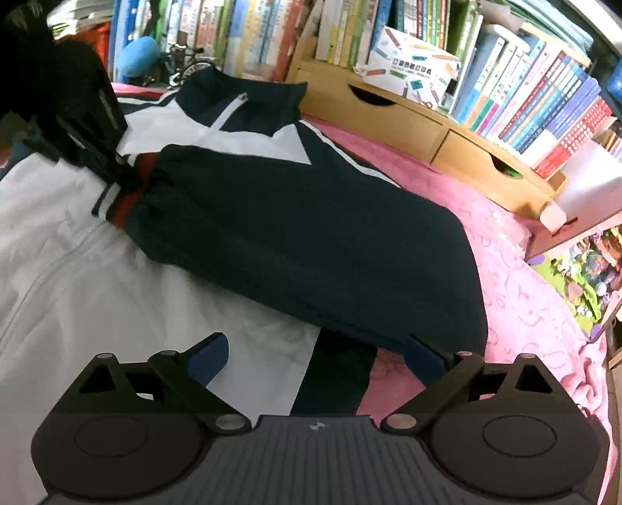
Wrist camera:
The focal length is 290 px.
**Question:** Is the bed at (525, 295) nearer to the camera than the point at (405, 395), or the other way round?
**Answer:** The nearer one is the point at (405, 395).

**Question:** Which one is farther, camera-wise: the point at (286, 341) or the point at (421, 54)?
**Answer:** My answer is the point at (421, 54).

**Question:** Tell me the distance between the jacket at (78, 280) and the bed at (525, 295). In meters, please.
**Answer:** Best guess: 0.464 m.

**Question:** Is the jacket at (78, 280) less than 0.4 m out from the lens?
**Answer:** yes

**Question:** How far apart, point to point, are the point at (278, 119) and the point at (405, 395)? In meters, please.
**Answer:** ~0.354 m

